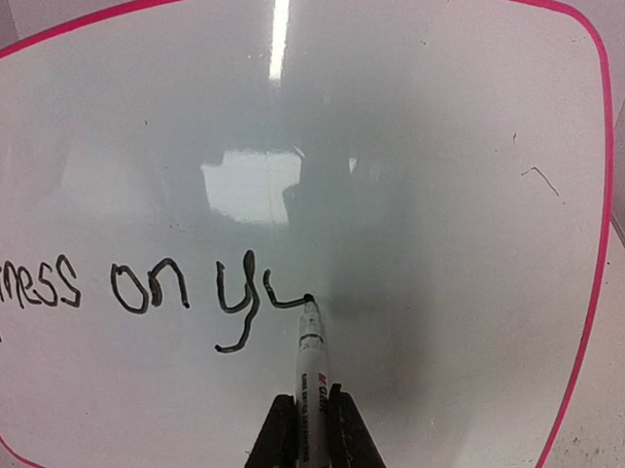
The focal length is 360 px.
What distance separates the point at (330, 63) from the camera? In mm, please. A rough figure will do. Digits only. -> 130
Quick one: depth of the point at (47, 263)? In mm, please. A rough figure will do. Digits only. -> 154
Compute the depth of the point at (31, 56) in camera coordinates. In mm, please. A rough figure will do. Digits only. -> 128
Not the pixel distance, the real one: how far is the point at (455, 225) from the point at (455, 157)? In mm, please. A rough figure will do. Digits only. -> 29
